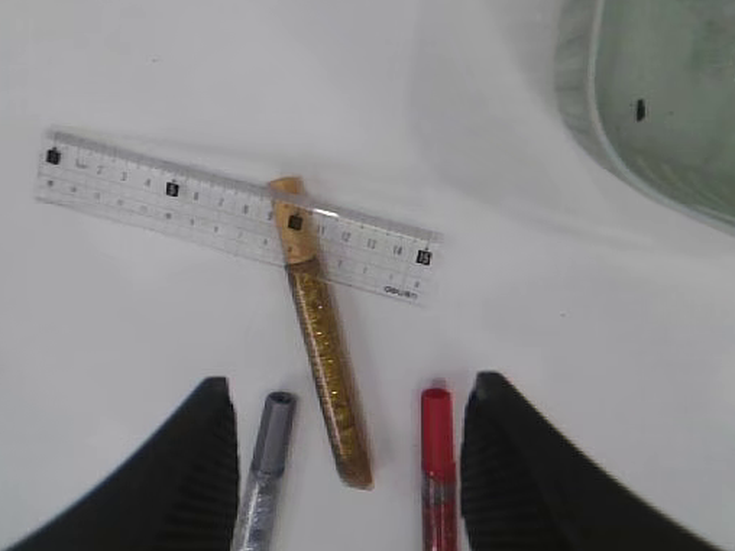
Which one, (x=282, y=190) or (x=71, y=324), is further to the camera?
(x=71, y=324)

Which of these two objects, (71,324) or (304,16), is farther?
(71,324)

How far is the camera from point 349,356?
0.290 metres

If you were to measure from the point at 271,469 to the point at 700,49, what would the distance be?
22.5 centimetres

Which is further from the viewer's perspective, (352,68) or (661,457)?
(661,457)

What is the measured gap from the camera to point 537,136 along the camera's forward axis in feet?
0.876

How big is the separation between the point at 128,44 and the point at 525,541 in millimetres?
244

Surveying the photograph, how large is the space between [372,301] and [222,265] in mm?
62

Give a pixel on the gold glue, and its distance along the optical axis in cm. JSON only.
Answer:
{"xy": [324, 346], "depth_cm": 27.6}

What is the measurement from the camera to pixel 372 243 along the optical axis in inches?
10.91

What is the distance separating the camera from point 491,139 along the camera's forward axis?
0.880 ft

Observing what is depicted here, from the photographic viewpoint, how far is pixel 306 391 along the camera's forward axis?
0.295 metres

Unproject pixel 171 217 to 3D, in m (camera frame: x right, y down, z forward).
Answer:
(-0.078, -0.023, 0.280)

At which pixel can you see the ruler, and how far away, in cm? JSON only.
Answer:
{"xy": [238, 216], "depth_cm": 27.7}

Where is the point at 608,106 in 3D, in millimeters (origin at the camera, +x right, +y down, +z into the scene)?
(89, -63, 263)

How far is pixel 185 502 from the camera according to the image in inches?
3.29

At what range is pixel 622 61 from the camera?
257 millimetres

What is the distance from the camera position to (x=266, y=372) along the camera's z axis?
0.966ft

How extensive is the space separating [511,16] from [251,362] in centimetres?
16.9
